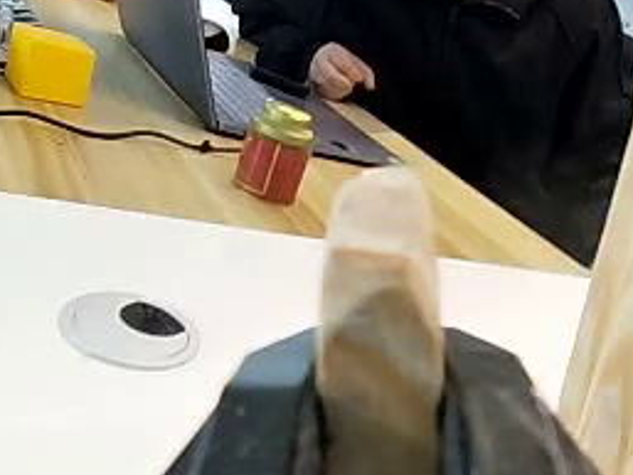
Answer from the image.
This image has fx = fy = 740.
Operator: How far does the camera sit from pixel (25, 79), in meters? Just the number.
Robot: 0.608
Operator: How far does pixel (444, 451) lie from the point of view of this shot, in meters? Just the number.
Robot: 0.070
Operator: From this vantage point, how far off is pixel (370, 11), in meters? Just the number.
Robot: 1.057
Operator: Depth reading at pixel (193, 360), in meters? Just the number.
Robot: 0.340
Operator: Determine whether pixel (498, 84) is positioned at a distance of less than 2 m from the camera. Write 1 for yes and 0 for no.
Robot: 1
